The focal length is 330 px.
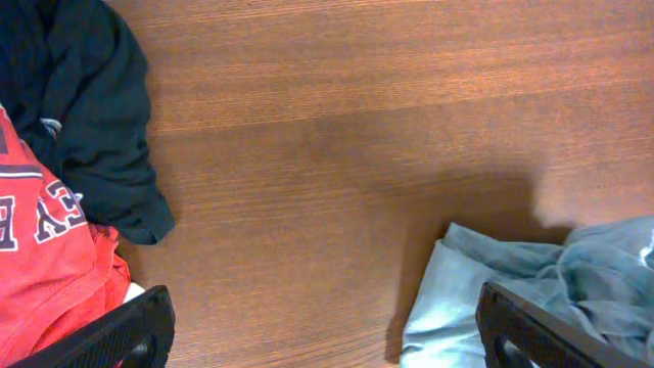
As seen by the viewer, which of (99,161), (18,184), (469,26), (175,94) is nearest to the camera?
(18,184)

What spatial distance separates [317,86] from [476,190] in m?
0.22

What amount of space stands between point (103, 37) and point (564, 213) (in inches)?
20.98

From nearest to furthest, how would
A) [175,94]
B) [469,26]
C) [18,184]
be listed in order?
1. [18,184]
2. [175,94]
3. [469,26]

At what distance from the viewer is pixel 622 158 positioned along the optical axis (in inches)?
16.12

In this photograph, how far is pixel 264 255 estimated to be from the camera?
35.1 cm

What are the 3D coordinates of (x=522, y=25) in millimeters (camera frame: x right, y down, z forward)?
(239, -195, 402)

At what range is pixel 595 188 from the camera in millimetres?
403

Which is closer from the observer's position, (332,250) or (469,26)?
(332,250)

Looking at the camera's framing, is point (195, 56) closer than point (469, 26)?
Yes

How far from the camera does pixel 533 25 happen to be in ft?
1.32

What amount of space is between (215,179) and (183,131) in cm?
6.0

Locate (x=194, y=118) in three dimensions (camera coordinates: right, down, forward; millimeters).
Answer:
(-140, -70, 349)

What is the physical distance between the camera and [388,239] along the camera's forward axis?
0.37 meters

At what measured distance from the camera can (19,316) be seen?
10.20 inches

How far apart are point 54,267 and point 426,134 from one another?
1.243 feet

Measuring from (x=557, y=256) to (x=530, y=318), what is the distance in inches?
14.14

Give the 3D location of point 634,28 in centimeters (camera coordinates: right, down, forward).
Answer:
(39.1, -20.0, 42.0)

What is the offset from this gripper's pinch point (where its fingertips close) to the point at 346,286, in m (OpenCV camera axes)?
(0.022, 0.077, 0.265)

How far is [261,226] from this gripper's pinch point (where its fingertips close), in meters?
0.27

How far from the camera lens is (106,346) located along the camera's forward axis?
0.07 meters

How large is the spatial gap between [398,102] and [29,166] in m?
0.35

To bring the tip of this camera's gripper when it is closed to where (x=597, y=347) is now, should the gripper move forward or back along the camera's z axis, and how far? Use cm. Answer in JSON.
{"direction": "back", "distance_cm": 3.5}

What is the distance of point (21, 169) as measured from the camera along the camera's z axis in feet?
0.89

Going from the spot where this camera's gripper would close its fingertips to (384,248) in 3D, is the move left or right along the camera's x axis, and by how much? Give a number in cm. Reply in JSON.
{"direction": "right", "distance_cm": 6.4}

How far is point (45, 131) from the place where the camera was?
0.990 ft
